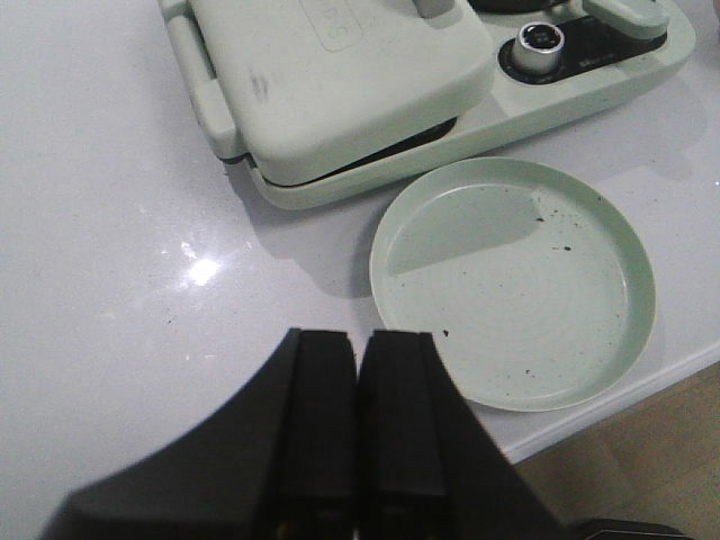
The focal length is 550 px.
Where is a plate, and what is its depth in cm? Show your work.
Pixel: (501, 255)
Edge pixels: (410, 186), (623, 374)
Size in the image = √((623 − 410)² + (374 − 186)²) = 284 px
Physical size ≈ 18.6 cm
Depth = focal length × physical size / size in the image = 550 × 18.6 / 284 = 36.0 cm
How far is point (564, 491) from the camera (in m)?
1.038
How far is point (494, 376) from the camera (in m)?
0.356
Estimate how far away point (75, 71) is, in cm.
49.5
